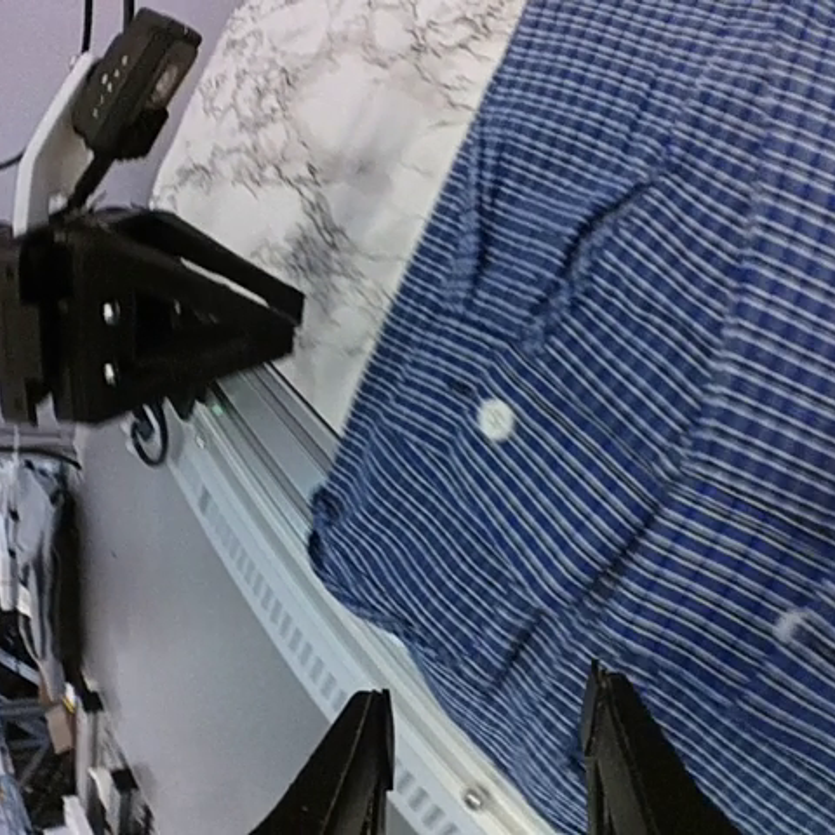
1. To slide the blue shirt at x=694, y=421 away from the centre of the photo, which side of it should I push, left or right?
left
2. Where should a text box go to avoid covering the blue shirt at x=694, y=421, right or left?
left
